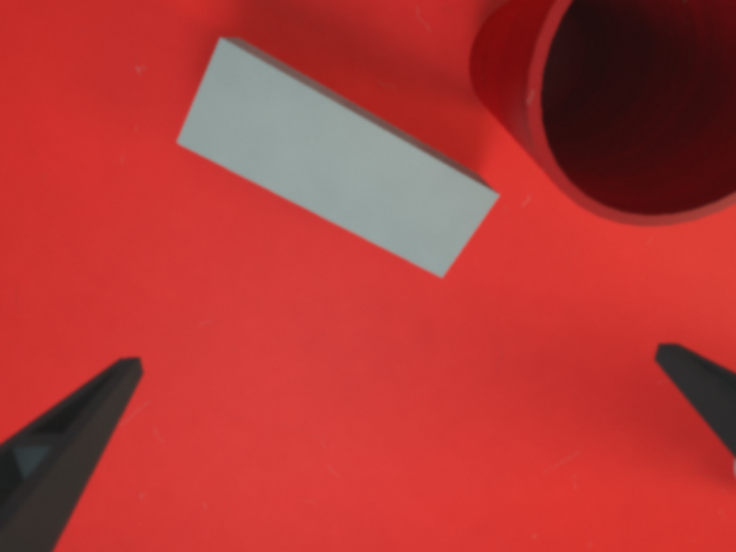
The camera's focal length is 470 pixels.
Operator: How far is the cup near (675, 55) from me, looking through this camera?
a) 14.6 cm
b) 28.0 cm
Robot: a
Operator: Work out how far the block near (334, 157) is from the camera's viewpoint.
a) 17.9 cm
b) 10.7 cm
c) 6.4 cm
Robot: a
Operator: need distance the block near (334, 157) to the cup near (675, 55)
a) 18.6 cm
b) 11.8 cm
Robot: b
